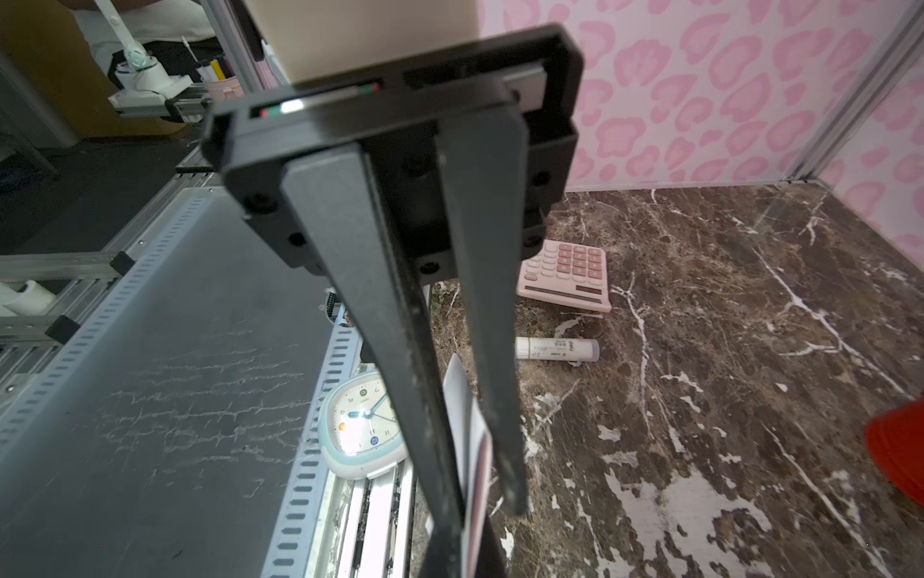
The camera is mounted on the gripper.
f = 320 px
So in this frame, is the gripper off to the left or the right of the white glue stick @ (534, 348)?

Left.

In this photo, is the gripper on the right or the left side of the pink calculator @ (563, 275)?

Left.

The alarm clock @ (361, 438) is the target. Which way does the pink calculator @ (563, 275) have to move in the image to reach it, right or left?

Left.

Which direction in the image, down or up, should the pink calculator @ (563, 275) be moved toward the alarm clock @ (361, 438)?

Down.

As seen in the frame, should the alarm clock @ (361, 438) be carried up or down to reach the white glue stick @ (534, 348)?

Up.

